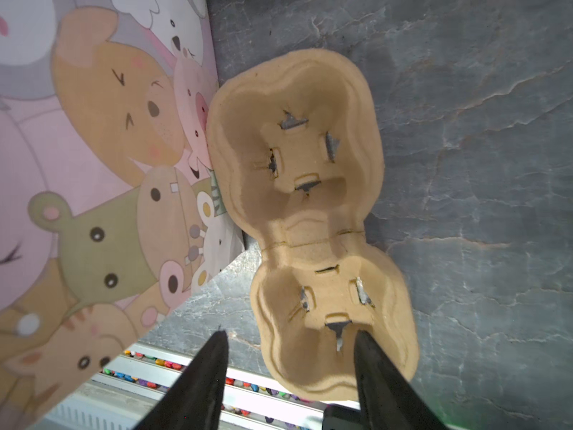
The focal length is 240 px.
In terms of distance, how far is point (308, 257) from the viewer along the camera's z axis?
15.7 centimetres

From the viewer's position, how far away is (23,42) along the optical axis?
2.95 inches

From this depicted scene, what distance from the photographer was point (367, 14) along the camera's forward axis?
164mm

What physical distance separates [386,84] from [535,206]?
0.126m

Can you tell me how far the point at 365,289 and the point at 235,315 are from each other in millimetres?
122

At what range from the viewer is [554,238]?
0.527ft

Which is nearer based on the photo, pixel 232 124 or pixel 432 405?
pixel 232 124

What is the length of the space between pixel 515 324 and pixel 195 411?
0.719 feet

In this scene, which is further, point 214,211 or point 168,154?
point 214,211

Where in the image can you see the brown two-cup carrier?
(314, 223)

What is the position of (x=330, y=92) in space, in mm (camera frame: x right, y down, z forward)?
(28, -73, 152)

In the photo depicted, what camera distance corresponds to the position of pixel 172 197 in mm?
126

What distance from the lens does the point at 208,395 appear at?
7.8cm

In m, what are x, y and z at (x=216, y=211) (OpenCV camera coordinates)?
(-0.048, -0.002, 0.165)

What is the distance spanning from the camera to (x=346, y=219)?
0.150m

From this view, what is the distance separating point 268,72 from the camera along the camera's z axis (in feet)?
0.470

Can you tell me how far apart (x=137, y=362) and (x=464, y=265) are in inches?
12.88

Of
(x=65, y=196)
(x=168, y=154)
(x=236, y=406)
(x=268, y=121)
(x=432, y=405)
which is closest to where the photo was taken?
(x=65, y=196)
